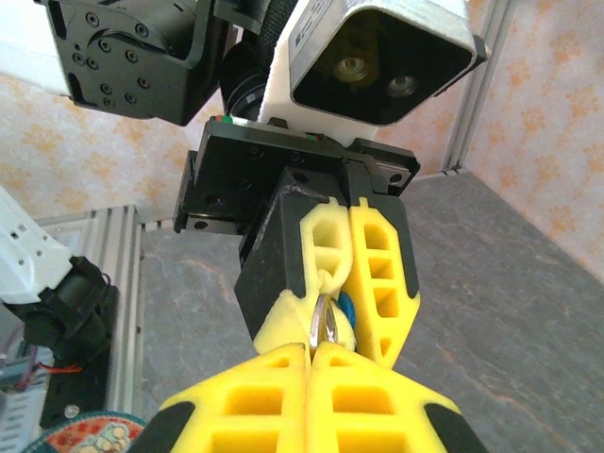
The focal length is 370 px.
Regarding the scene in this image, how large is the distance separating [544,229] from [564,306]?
0.591ft

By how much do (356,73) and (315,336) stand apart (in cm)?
7.4

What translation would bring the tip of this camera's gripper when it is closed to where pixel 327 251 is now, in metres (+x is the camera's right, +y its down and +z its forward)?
(0.007, -0.026, 0.030)

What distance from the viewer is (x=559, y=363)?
483 millimetres

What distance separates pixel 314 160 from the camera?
141 mm

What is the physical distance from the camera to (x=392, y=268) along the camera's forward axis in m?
0.133

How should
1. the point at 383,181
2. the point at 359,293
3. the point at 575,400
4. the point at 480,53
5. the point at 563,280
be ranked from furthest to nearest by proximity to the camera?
the point at 563,280 → the point at 575,400 → the point at 383,181 → the point at 359,293 → the point at 480,53

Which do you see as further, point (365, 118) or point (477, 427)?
point (477, 427)

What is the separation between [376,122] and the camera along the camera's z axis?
0.130 m

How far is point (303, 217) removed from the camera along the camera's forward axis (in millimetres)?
123

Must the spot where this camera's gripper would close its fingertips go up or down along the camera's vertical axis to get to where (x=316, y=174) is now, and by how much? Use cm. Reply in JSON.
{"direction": "up", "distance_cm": 5.4}

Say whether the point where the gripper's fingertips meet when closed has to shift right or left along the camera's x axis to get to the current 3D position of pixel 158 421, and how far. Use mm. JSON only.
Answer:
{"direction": "left", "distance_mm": 24}

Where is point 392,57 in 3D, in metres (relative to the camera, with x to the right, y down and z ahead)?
(0.024, -0.046, 0.101)

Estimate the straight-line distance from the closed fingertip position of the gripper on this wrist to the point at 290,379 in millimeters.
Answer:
22

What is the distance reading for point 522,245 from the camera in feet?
2.143

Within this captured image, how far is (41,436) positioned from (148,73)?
44.3 centimetres

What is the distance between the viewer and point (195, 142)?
688 millimetres

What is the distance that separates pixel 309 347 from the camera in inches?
3.48

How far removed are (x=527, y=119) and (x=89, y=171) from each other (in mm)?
819

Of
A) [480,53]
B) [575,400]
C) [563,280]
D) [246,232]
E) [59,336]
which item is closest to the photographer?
[480,53]

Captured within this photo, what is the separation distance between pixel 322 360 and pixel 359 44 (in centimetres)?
7.9

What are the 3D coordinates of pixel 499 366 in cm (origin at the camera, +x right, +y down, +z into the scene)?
(25.4, 18.7, 47.9)

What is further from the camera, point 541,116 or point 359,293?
point 541,116

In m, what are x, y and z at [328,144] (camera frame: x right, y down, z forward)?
(0.009, -0.031, 0.147)

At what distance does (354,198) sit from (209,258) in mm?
526

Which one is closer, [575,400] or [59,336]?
[59,336]

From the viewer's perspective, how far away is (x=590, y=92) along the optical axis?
57.4 centimetres
